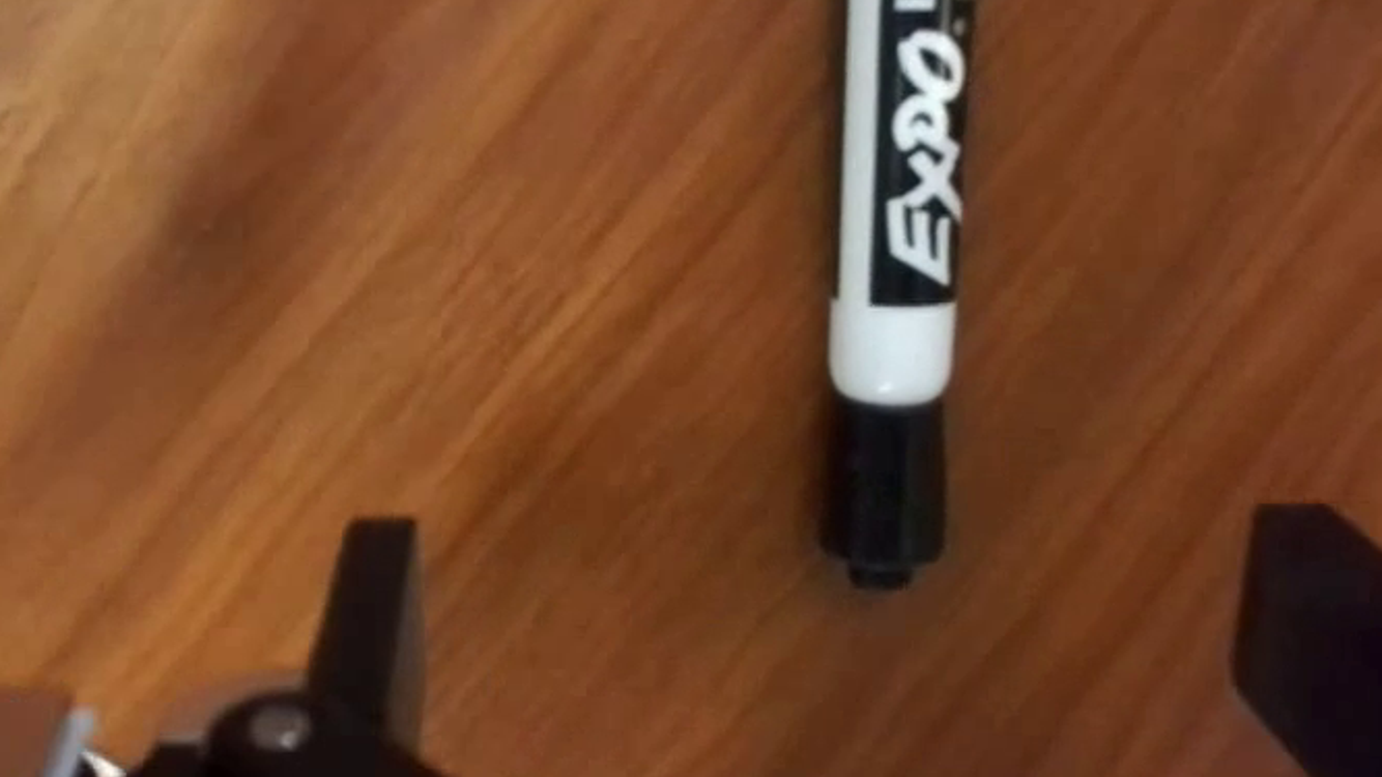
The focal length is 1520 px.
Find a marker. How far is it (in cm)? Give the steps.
Location: (904, 100)
Opposite edges: (842, 126), (966, 134)
Size in the image = sqrt((966 - 842)^2 + (134 - 126)^2) = 124 px
Physical size: about 1.6 cm
Depth = focal length * physical size / size in the image = 1520 * 1.6 / 124 = 19.6 cm
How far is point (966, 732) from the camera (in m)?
0.231
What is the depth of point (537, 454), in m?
0.218
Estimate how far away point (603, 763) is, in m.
0.230
